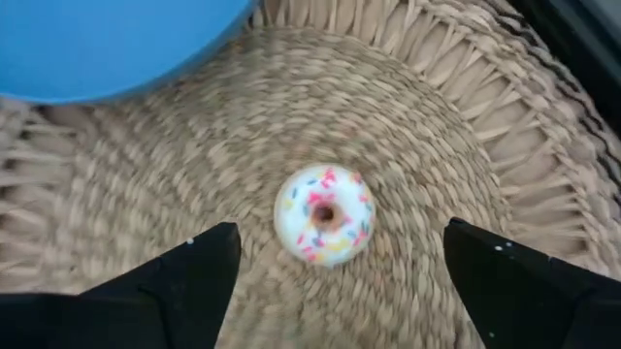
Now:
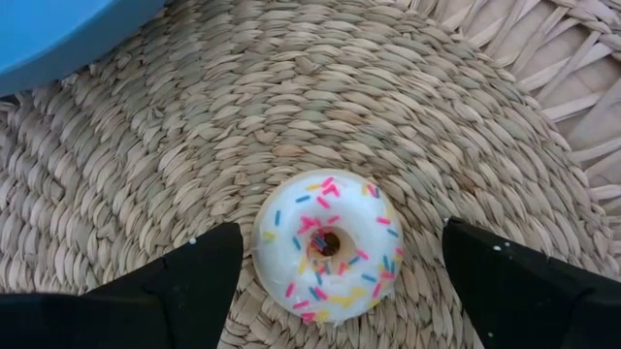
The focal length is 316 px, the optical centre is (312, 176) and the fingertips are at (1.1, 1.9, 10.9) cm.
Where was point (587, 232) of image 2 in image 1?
[496, 216]
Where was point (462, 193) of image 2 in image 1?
[418, 186]
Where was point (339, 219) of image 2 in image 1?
[334, 197]
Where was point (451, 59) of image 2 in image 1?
[417, 93]
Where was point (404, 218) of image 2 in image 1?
[378, 200]
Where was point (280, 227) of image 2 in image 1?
[297, 200]
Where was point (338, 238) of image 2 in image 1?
[332, 209]
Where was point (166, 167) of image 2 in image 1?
[213, 156]
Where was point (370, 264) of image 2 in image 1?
[352, 226]
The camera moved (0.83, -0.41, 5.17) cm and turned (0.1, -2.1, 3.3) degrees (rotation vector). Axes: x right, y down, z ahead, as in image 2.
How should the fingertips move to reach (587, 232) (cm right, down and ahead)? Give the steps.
Same point in image 1: (496, 216)
Lens distortion: small
Corrected for the turn = (496, 216) rotated by (-0.1, 2.1, -3.3) degrees = (514, 206)
Parallax in x = 514 − 587 = -73 px
Pixels from centre = 514 − 312 = 202 px
Depth = (focal length × move right − pixels from centre × move ahead) / parallax = (316 × 0.83 − 202 × 5.17) / (-73) = (262.28 − 1044.34) / (-73) = -782.06 / (-73) = 10.7 cm
Right of the camera = (x − centre x) × depth / focal length = (587 − 312) × 10.7 / 316 = 9.3 cm
Down from the camera = (y − centre y) × depth / focal length = (232 − 176) × 10.7 / 316 = 1.9 cm
From the fingertips = (right, down, depth) − fingertips = (9.3, 1.9, 10.7) − (1.1, 1.9, 10.9) = (8.2, 0.0, -0.2) cm
Between the fingers? no
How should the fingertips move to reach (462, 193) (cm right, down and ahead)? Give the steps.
Same point in image 1: (418, 186)
Lens distortion: small
Corrected for the turn = (418, 186) rotated by (-0.1, 2.1, -3.3) degrees = (431, 180)
Parallax in x = 431 − 462 = -31 px
Pixels from centre = 431 − 312 = 119 px
Depth = (focal length × move right − pixels from centre × move ahead) / parallax = (316 × 0.83 − 119 × 5.17) / (-31) = (262.28 − 615.23) / (-31) = -352.95 / (-31) = 11.4 cm
Right of the camera = (x − centre x) × depth / focal length = (462 − 312) × 11.4 / 316 = 5.4 cm
Down from the camera = (y − centre y) × depth / focal length = (193 − 176) × 11.4 / 316 = 0.6 cm
From the fingertips = (right, down, depth) − fingertips = (5.4, 0.6, 11.4) − (1.1, 1.9, 10.9) = (4.3, -1.3, 0.5) cm
Between the fingers? maybe
